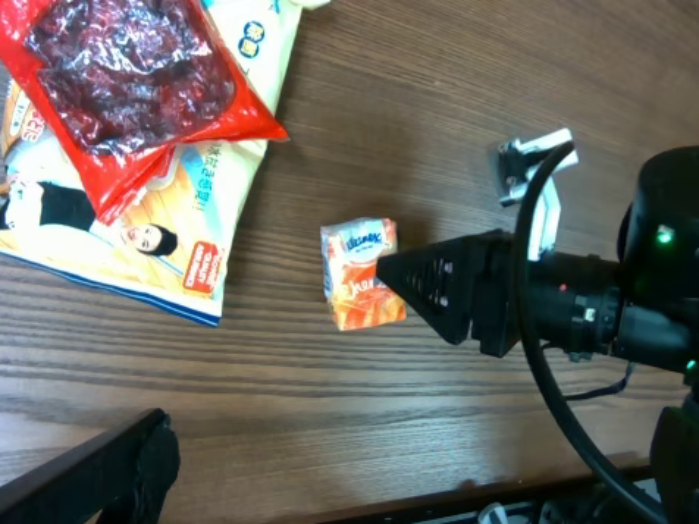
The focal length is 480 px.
To tow the red bag at (122, 66) closer to the centre of the photo, which side of it should the rope be tied to, left or right? Answer in JSON.
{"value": "right"}

Which side, left or right, should the arm veer to deliberately nudge the red bag at (122, 66)? Answer in JSON.
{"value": "left"}

